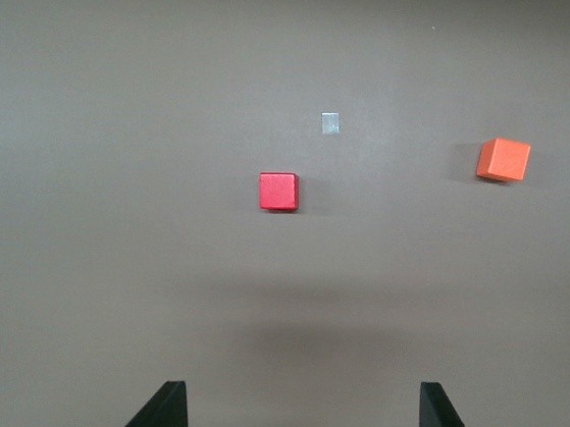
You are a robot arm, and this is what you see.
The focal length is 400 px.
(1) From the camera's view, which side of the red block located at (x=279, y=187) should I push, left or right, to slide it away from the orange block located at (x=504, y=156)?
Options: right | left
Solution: right
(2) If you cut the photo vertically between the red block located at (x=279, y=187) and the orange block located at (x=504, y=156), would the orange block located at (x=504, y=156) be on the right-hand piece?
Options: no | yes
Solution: yes
